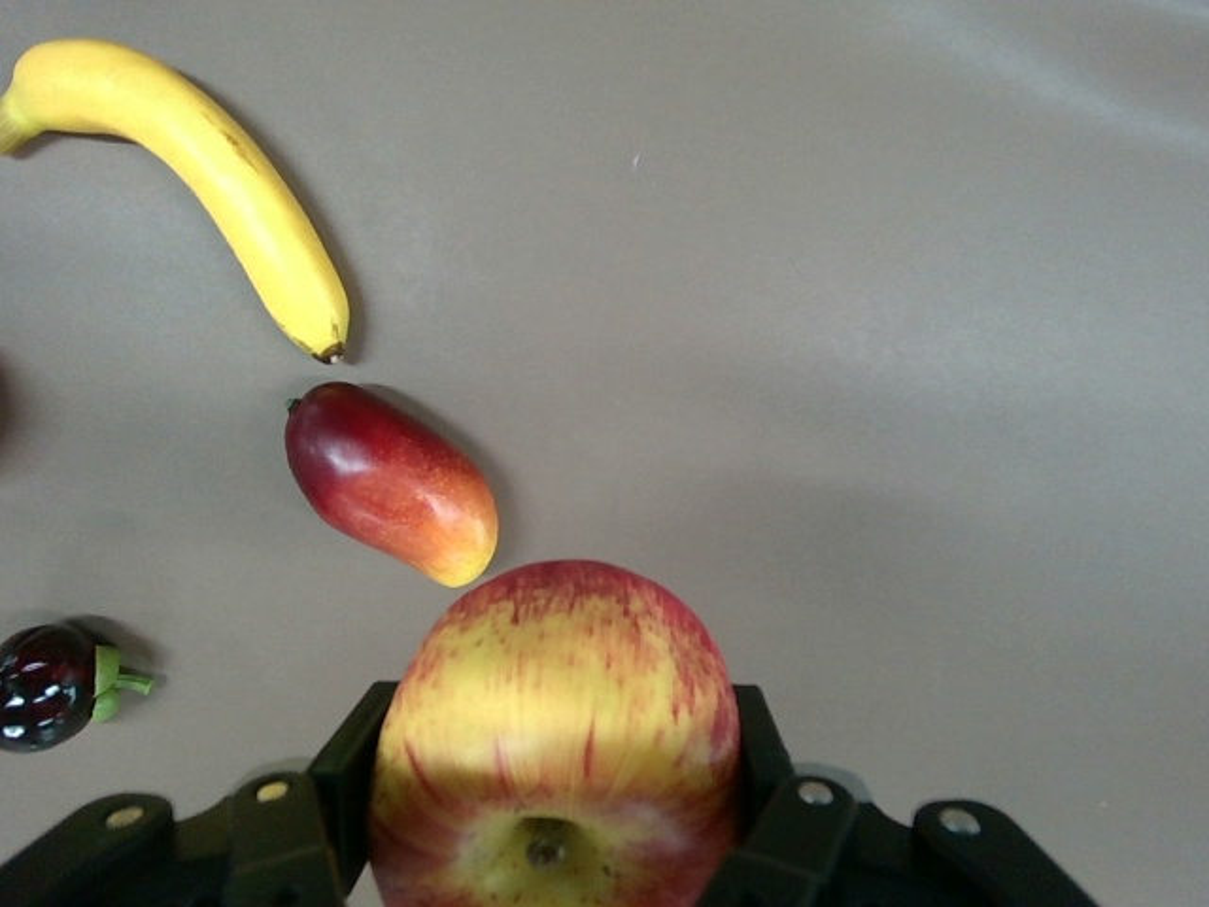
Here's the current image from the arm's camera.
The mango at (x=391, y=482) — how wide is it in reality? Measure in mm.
About 64 millimetres.
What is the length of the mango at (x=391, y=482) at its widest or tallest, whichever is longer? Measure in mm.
I make the mango at (x=391, y=482) about 116 millimetres.
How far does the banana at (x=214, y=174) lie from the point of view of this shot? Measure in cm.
32.6 centimetres from the camera.
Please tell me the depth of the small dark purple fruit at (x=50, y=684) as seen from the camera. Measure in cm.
Approximately 35.9 centimetres.
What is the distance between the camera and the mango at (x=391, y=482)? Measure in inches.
Depth: 13.5 inches.
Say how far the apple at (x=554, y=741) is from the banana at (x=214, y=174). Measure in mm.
roughly 321 millimetres
